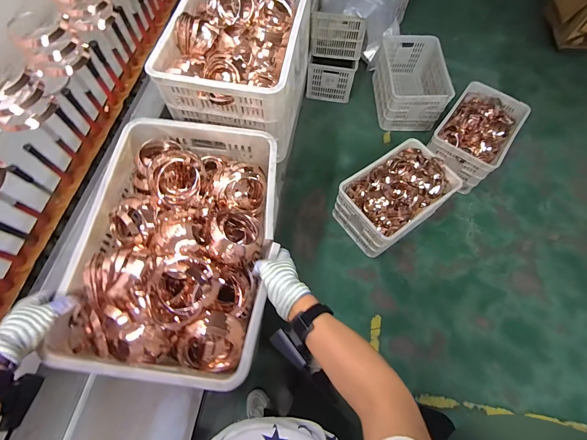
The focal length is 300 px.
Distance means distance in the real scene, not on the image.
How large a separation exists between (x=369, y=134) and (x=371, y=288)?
1.010 meters

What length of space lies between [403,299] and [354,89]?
146.8cm

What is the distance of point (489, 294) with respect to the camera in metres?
1.491

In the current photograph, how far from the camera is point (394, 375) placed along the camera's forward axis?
38.3cm

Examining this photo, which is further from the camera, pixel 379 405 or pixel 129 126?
pixel 129 126

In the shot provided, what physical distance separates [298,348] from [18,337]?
42.9 cm

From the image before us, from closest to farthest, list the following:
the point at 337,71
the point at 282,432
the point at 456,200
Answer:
the point at 282,432
the point at 456,200
the point at 337,71

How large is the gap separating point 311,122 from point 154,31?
46.93 inches

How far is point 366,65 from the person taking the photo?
2098mm

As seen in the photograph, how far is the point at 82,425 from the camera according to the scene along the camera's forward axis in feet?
2.369

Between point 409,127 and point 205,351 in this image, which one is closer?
point 205,351

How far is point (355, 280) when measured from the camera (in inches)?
60.81

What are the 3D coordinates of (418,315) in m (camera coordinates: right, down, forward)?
(0.599, 0.457, 1.427)

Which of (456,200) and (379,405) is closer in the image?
(379,405)

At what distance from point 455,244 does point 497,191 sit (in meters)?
0.405

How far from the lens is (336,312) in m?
1.439

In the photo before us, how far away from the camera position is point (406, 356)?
1.362 m

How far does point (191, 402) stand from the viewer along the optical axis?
0.738 m

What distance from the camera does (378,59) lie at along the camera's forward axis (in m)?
1.996

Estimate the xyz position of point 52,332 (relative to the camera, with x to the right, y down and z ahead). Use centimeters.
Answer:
(-45.2, 21.1, 56.0)

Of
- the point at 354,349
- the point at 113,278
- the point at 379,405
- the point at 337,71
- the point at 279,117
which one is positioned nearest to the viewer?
the point at 379,405

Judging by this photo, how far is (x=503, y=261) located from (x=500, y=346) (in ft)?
1.614

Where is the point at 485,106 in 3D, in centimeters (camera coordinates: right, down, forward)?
(112.2, -66.3, 173.8)
